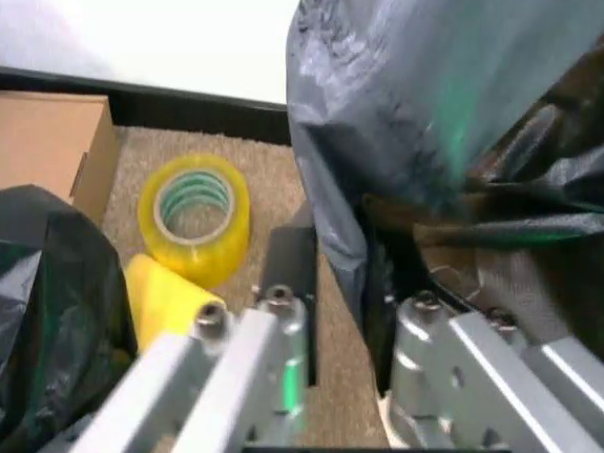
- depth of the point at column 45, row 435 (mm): 249
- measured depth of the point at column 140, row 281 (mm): 351
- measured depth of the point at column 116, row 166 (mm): 454
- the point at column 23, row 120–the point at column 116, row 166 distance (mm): 100
